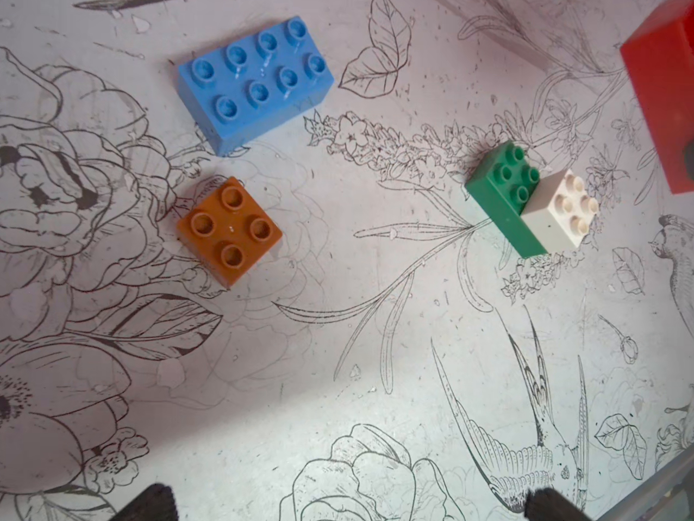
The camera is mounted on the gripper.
**Question:** From the camera's view, does the gripper sit left or right of the blue brick near column 249, row 85?
**Answer:** Right

**Question:** Should the gripper be moved down or up in the picture so that it moves away from the small orange-brown studded plastic brick near column 227, row 230?
**Answer:** Down

**Question:** In the camera image, is the blue brick near column 249, row 85 up or down from the small orange-brown studded plastic brick near column 227, row 230?
**Answer:** Up

**Question:** To get the small orange-brown studded plastic brick near column 227, row 230 to the horizontal middle of the wrist-camera image, which way does it need to be moved sideways?
**Answer:** Right

**Question:** Would 200 mm of travel straight ahead put the fingertips further forward than the small orange-brown studded plastic brick near column 227, row 230?
**Answer:** Yes

**Question:** Say the robot moves its gripper 70 mm forward in the direction it's pointing. Would the fingertips end up past where they'd be level with the blue brick near column 249, row 85?
**Answer:** No

